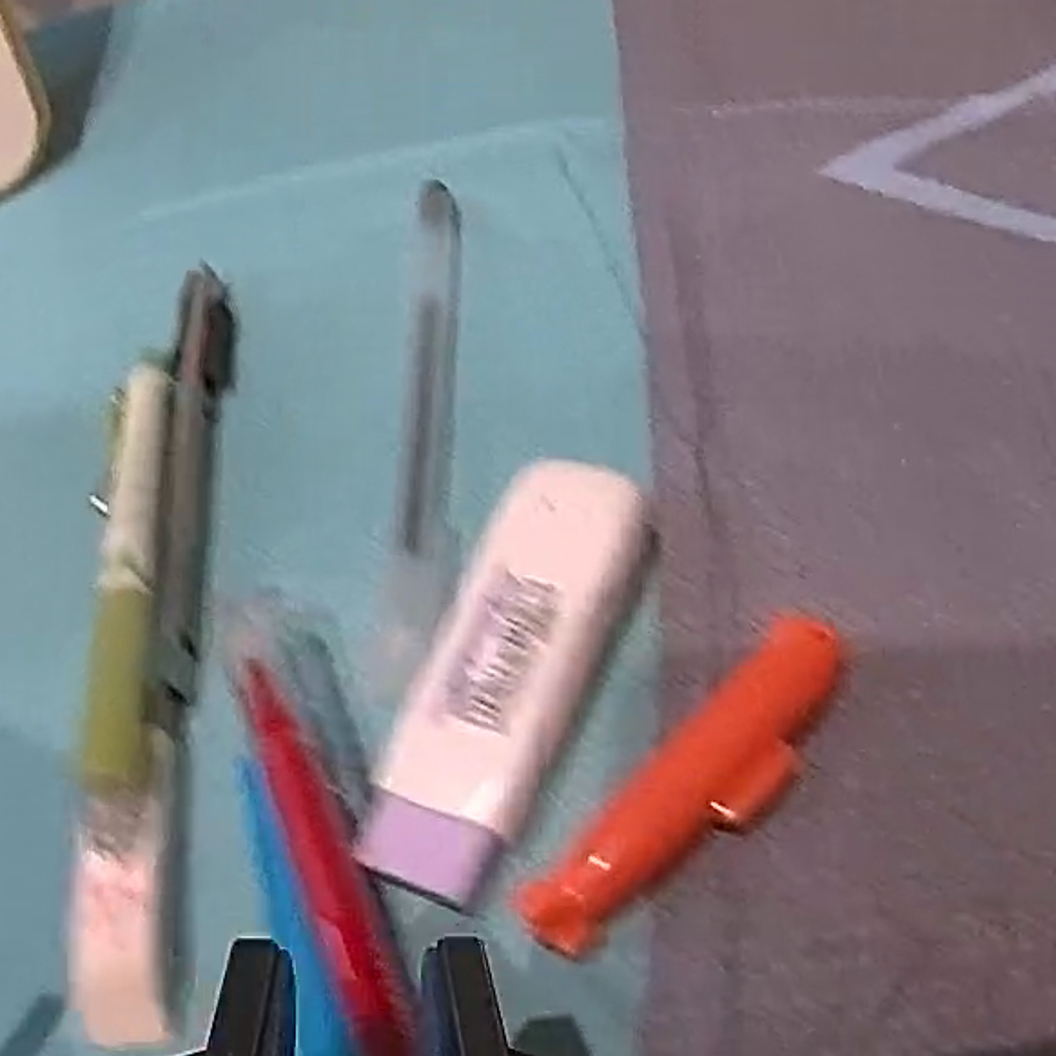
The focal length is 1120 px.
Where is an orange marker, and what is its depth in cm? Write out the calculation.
Location: (730, 764)
Edge pixels: (652, 754), (733, 829)
Apparent size = sqrt((733 - 652)^2 + (829 - 754)^2) = 110 px
Actual size: about 1.7 cm
Distance from the camera = focal length * actual size / apparent size = 1120 * 1.7 / 110 = 17.3 cm
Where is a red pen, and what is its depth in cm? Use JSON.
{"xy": [376, 1011], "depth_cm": 16.0}
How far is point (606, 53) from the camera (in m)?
0.29
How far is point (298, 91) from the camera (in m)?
0.32
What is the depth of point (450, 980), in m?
0.11
